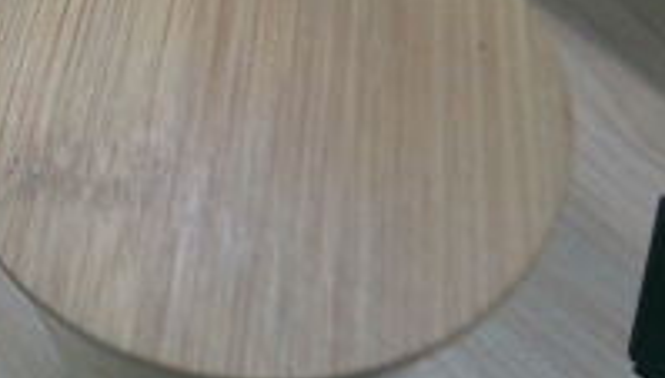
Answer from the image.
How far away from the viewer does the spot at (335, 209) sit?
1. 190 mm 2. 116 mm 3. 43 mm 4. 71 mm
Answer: 4. 71 mm
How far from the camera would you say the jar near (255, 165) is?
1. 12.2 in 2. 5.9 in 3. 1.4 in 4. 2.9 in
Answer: 4. 2.9 in
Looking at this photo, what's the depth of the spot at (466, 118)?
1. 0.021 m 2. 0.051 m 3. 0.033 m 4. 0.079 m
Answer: 4. 0.079 m
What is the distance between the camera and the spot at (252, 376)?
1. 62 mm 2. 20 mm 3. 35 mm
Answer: 1. 62 mm
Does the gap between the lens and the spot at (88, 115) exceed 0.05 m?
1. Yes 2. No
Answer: 1. Yes
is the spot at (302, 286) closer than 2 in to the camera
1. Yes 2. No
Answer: 2. No
